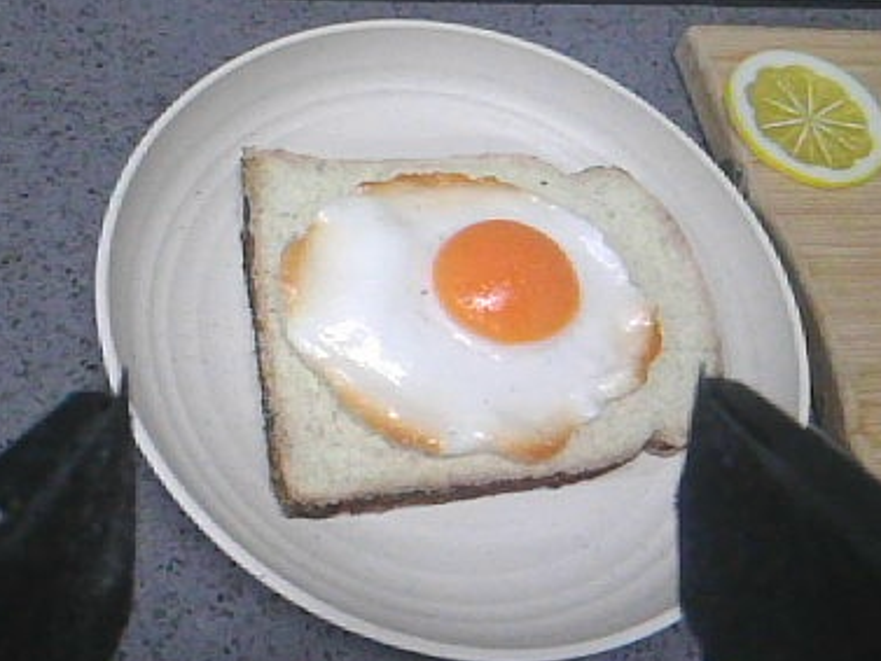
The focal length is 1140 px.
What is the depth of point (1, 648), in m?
0.081
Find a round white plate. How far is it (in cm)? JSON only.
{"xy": [566, 571], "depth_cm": 29.7}
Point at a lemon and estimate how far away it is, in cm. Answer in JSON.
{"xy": [809, 120], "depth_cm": 39.8}
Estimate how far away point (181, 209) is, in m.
0.330
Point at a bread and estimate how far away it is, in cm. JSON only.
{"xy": [333, 463], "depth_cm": 28.6}
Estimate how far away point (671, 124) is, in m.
0.366
